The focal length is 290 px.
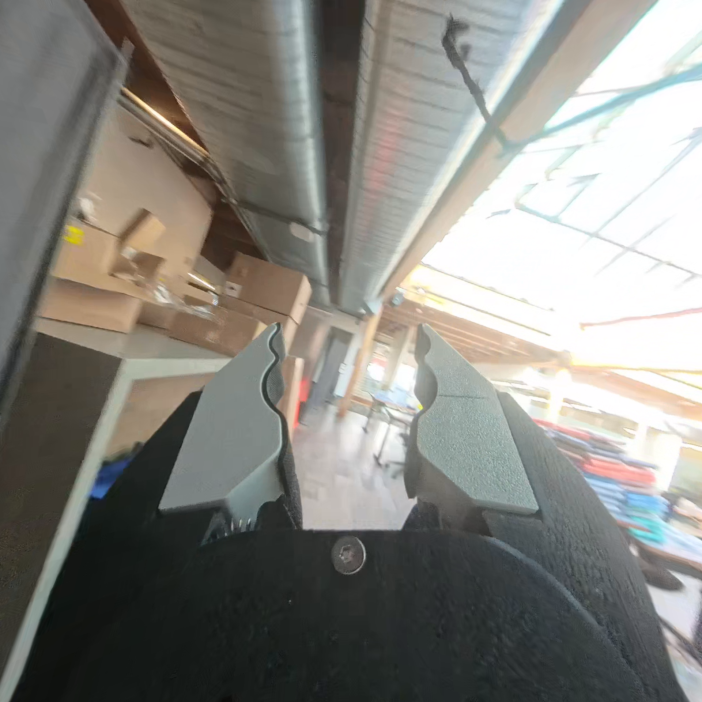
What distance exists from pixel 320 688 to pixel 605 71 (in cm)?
491.0

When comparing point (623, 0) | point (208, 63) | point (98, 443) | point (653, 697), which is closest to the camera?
point (653, 697)

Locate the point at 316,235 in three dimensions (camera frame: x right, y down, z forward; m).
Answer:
(-0.406, -1.359, 3.460)

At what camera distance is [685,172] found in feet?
15.14

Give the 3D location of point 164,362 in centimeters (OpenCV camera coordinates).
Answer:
(-63.5, 3.8, 100.5)

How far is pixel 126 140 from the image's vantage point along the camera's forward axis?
3327 mm

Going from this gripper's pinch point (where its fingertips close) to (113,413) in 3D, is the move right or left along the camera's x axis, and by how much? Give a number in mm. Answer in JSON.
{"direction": "left", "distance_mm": 673}

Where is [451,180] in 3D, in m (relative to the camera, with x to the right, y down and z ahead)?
(0.862, -1.462, 2.531)

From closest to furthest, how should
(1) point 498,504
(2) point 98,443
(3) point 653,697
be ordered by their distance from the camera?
(3) point 653,697 → (1) point 498,504 → (2) point 98,443

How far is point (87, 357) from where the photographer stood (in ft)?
2.56

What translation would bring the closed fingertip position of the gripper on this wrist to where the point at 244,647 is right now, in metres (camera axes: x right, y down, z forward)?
(-0.014, 0.054, -0.113)

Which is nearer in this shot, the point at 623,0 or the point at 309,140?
the point at 623,0

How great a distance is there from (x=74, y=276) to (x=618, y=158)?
6843 mm

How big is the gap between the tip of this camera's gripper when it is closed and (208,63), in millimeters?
2231

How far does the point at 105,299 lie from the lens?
1144mm

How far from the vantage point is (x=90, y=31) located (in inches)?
24.11

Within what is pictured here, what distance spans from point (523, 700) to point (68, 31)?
1.03 m

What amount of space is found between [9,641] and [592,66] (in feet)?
9.54

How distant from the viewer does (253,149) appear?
7.307 feet

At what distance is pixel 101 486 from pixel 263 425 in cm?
162.6

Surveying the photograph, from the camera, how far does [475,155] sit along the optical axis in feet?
6.85

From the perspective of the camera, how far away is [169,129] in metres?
2.67

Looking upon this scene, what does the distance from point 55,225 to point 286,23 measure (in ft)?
4.54

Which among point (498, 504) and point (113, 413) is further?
point (113, 413)

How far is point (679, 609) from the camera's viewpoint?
2904mm

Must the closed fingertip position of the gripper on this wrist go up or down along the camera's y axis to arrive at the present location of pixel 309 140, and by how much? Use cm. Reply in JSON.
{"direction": "up", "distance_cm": 145.5}
